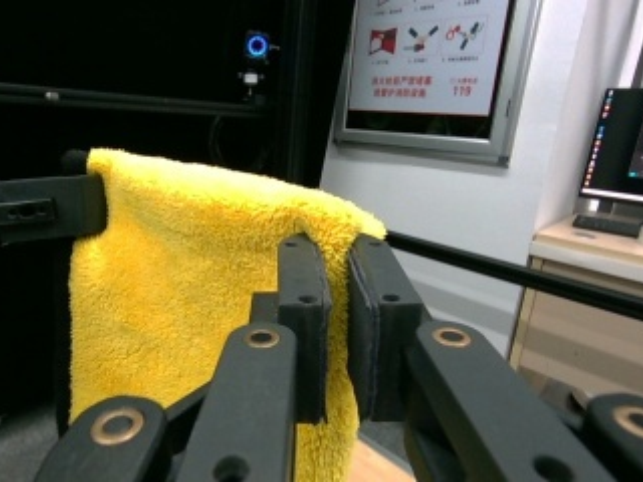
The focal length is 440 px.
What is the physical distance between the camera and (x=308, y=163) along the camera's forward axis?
1.505 metres

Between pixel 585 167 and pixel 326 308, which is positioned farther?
pixel 585 167

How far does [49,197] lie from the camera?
16.2cm

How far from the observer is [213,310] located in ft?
0.513

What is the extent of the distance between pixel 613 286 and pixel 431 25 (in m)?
0.884

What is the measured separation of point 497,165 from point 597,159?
445 millimetres

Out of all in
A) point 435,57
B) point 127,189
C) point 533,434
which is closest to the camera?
point 533,434

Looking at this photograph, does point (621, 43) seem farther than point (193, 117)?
Yes

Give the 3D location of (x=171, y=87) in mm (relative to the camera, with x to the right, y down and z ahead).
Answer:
(-419, -430, 1189)

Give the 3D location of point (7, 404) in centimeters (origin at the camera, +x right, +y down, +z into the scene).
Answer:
(-94.9, 49.5, 123.8)

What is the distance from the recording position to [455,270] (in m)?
1.420

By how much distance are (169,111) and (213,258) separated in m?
1.121

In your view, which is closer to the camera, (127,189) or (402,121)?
(127,189)

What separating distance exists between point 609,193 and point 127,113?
150.1 centimetres

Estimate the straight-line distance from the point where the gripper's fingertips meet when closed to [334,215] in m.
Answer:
0.015

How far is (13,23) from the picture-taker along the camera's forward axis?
2.845ft

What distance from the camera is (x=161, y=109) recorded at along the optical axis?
1127 millimetres

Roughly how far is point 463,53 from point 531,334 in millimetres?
850

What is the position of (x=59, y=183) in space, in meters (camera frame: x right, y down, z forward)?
(-0.102, -0.022, 0.162)

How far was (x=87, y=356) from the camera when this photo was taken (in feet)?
0.605

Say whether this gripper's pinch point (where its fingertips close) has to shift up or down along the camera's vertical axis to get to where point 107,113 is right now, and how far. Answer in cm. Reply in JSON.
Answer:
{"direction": "up", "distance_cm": 34.1}

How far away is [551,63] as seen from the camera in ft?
3.824

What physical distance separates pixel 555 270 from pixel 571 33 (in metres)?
0.610

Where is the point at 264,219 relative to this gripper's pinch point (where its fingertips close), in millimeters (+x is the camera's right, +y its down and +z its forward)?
(-17, -14, 10)

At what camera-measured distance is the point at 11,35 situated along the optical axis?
86.9 cm

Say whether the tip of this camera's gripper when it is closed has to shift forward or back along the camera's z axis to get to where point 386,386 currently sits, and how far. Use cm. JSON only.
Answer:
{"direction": "back", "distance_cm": 3.0}

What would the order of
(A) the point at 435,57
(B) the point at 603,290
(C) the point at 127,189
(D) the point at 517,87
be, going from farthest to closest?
(A) the point at 435,57
(D) the point at 517,87
(B) the point at 603,290
(C) the point at 127,189
